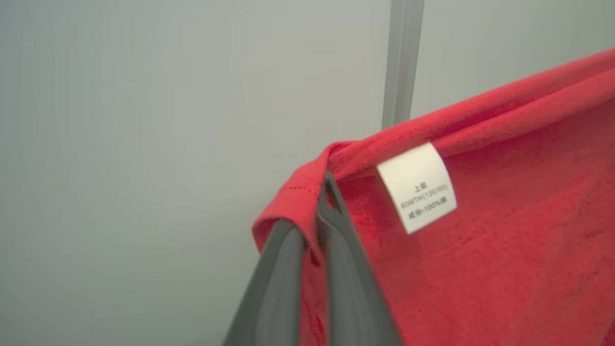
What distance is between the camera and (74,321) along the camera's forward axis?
44.4 centimetres

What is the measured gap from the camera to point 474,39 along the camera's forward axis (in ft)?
1.564

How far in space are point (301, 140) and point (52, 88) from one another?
0.345 m

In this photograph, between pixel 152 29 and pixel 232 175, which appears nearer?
pixel 152 29

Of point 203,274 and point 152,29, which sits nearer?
point 152,29

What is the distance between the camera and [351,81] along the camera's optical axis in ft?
1.374

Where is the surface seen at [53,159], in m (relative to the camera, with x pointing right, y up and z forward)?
(-0.350, 0.018, 0.321)

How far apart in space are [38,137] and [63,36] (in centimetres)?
13.6

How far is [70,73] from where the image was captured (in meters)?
0.286

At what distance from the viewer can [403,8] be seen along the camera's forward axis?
0.401 metres

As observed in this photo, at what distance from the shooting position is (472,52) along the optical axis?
48.8cm

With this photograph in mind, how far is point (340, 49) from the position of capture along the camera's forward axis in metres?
0.389

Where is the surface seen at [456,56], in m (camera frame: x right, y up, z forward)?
(0.298, 0.232, 0.480)

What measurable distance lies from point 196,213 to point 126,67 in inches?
9.72

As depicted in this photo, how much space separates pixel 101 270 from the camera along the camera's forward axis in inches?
16.48

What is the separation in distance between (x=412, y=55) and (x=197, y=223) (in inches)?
19.62
